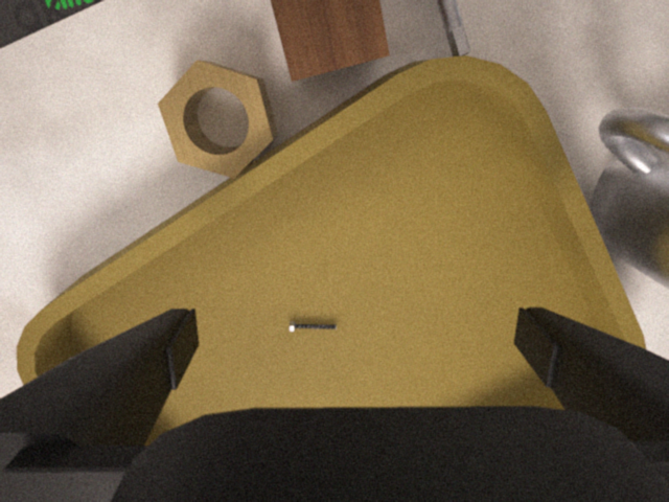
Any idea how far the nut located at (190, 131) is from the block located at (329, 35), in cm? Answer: Straight line: 7 centimetres.
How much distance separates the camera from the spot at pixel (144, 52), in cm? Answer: It's about 18 centimetres away.
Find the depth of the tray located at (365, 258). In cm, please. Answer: The camera is 21 centimetres from the tray located at (365, 258).
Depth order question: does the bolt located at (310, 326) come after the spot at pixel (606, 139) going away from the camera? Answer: Yes
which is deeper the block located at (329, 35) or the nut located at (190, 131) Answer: I'd go with the nut.
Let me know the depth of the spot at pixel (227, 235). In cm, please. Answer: Close to 21 centimetres.
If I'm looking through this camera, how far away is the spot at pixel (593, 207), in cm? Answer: Approximately 20 centimetres.
